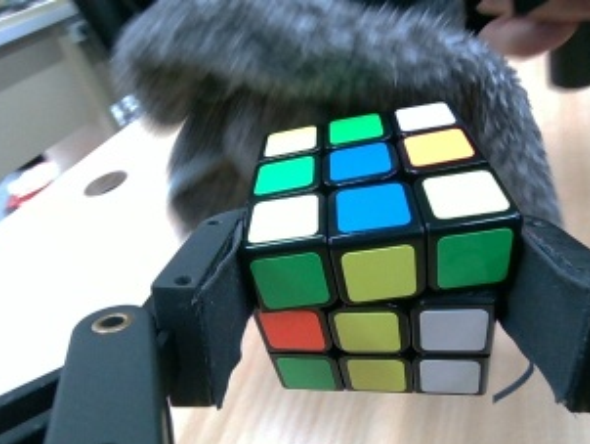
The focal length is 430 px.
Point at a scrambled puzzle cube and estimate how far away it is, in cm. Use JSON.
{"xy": [385, 220], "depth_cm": 7.7}
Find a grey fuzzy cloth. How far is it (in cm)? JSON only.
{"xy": [245, 69], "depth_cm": 13.0}
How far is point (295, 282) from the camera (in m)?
0.08
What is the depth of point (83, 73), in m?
1.60
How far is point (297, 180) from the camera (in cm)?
9.3
